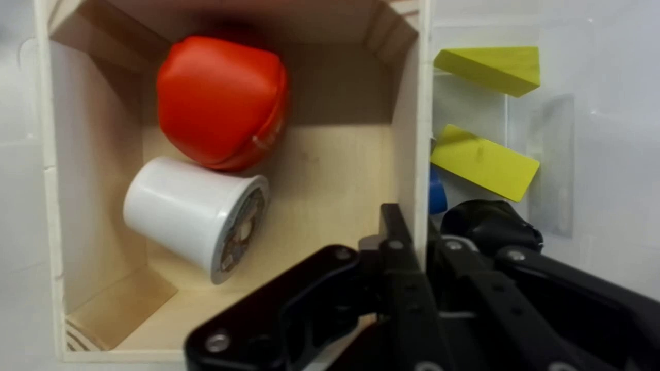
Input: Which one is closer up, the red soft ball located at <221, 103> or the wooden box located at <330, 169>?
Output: Comparing the red soft ball located at <221, 103> and the wooden box located at <330, 169>, the smaller distance from the camera belongs to the red soft ball.
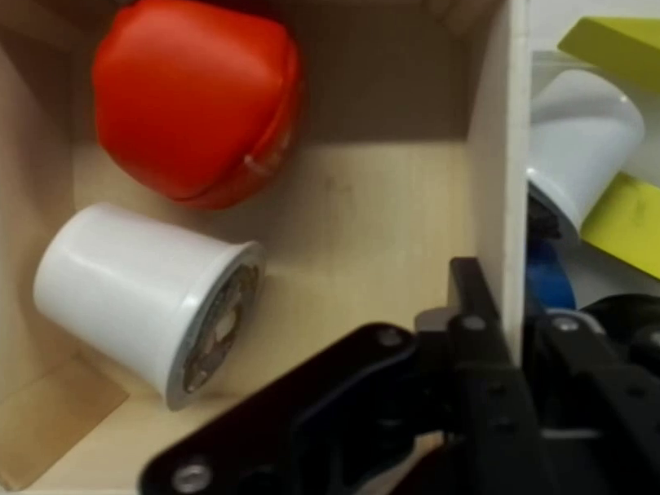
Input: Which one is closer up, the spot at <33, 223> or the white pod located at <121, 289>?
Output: Comparing the spot at <33, 223> and the white pod located at <121, 289>, the smaller distance from the camera belongs to the white pod located at <121, 289>.
